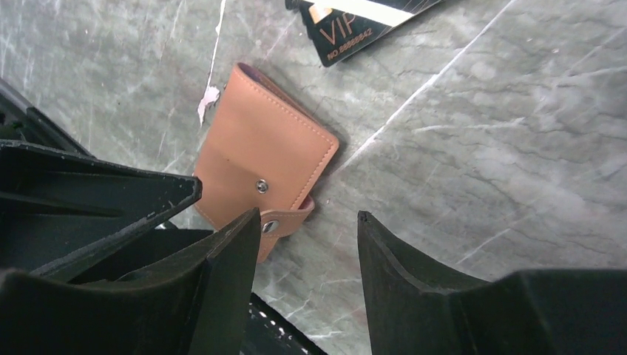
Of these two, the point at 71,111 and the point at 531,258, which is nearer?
the point at 531,258

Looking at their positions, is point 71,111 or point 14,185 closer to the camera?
point 14,185

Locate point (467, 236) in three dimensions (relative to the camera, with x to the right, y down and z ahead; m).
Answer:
(0.073, 0.030, 0.158)

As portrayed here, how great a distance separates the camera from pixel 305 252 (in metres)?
0.214

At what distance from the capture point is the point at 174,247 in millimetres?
209

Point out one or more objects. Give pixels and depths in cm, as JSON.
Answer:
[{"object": "card holder", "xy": [262, 155], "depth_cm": 18.7}]

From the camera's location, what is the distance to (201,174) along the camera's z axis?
0.215m

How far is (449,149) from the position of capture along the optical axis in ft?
0.500

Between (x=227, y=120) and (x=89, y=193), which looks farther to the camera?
(x=227, y=120)

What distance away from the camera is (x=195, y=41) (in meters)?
0.215

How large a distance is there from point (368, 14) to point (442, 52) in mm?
38

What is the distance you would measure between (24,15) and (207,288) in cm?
40.5

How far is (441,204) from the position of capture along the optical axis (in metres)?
0.161

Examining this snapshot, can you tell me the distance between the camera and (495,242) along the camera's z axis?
15.2cm

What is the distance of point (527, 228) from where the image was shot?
14.4 cm

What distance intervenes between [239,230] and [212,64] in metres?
0.143

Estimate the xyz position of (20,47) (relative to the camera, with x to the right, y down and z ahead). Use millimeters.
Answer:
(-322, -138, 343)

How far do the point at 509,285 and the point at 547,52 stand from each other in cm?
12.8
